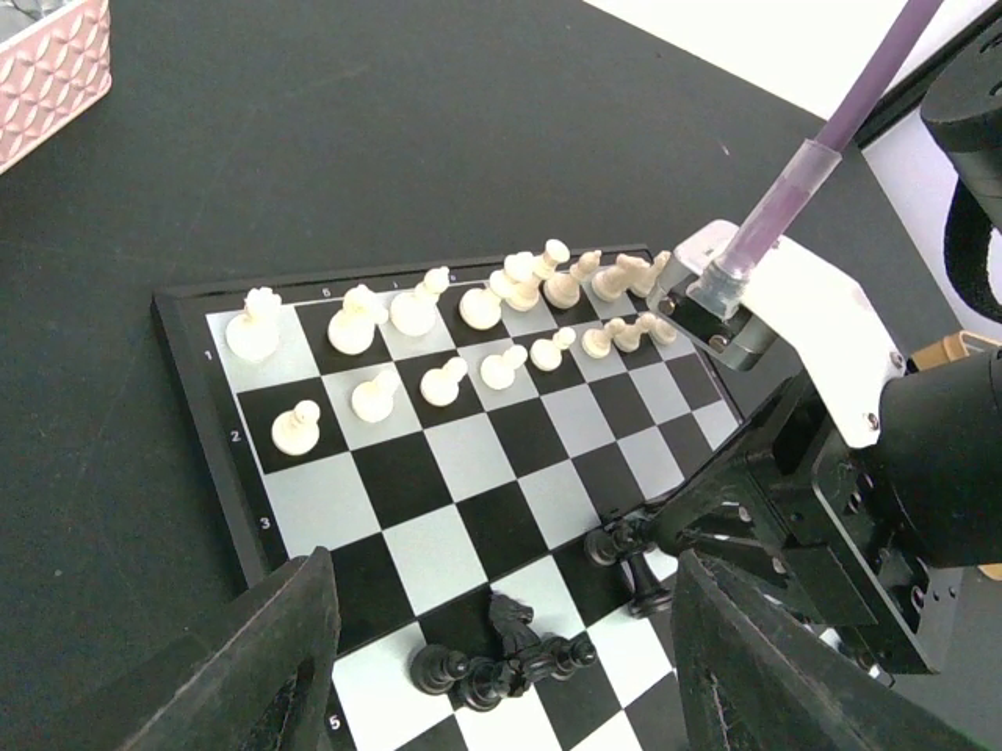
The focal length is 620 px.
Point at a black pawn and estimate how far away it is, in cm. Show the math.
Pixel: (436, 668)
Edge pixels: (418, 688), (454, 651)
Size in the image = √((454 - 418)² + (688 - 651)²) = 52 px
Real size ≈ 1.6 cm
Distance = focal length · real size / size in the image = 620 · 1.6 / 52 = 19.1 cm
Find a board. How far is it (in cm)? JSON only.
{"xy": [436, 507], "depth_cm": 23.1}
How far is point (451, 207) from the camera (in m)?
0.335
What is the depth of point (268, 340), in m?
0.221
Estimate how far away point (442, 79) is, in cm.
38.6
